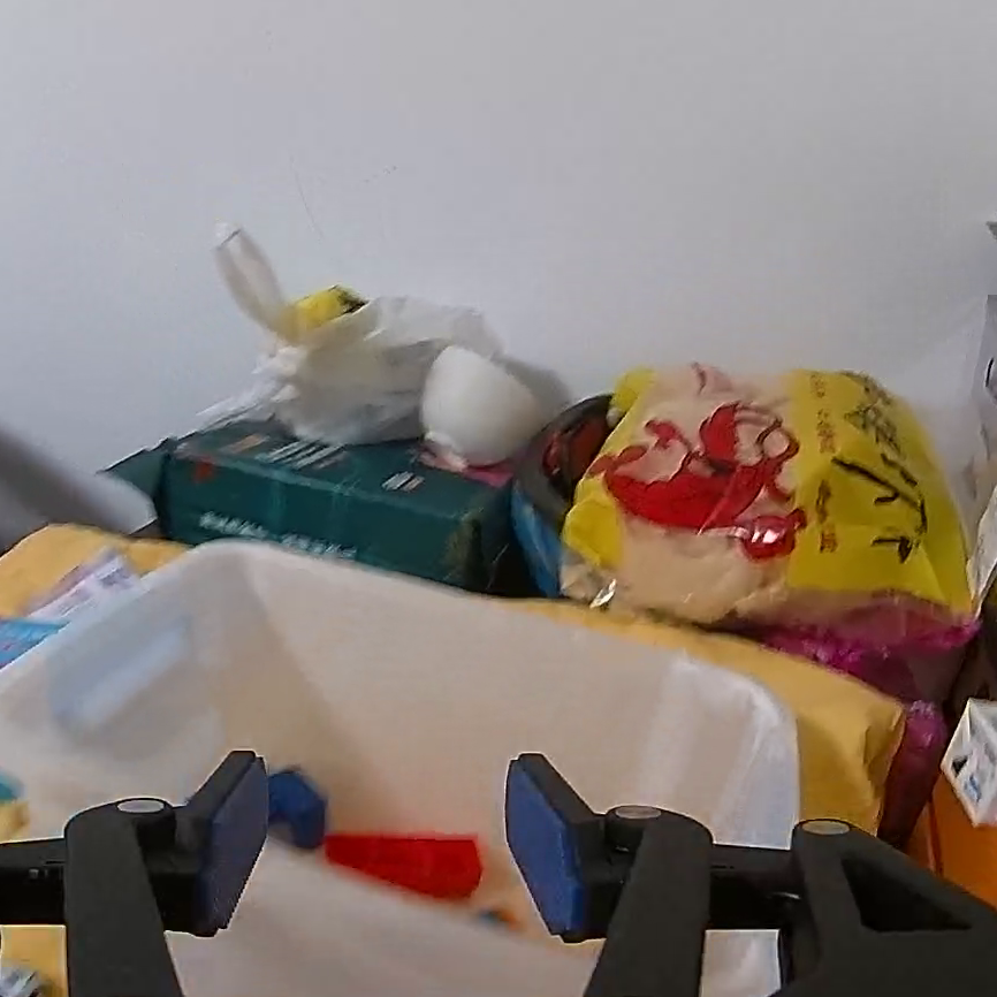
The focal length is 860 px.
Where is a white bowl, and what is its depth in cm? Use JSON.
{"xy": [474, 401], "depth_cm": 62.4}
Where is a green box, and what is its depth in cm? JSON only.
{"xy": [330, 487], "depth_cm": 60.9}
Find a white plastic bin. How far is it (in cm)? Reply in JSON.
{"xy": [491, 661], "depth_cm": 36.4}
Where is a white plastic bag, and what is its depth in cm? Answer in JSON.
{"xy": [363, 362], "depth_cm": 64.4}
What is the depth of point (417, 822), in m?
0.40
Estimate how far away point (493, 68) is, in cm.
60.8
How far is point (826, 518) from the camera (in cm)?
42.8
